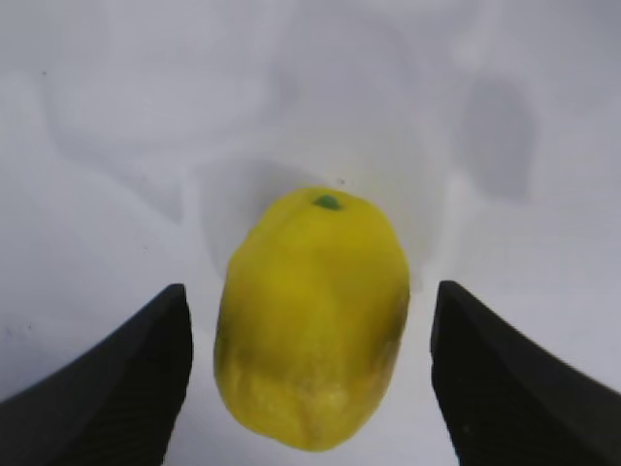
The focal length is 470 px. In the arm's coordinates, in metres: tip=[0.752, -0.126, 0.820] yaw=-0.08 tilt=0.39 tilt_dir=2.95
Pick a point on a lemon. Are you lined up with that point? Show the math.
Lemon: at (310, 331)
Going straight down, the gripper lands at: (307, 315)
Error right in the picture ≈ 0.006 m
Error up in the picture ≈ 0.007 m, after correcting for the viewing angle (in raw pixels, the point is below the landing spot)
Picture right, in the arm's axes = (cos(yaw), sin(yaw)) = (cos(-0.08), sin(-0.08)) = (0.997, -0.080)
Picture up, in the arm's axes = (-sin(yaw), cos(yaw)) = (0.080, 0.997)
Move = error right * picture right + error up * picture up = 0.006 * (0.997, -0.080) + 0.007 * (0.080, 0.997) = (0.007, 0.006) m
Target = tip + move = (0.752, -0.126) + (0.007, 0.006) = (0.759, -0.120) m
Length of the move = sqrt(0.007^2 + 0.006^2) = 0.009 m
Lined up (within 0.02 m)? 0.009 < 0.02, so yes
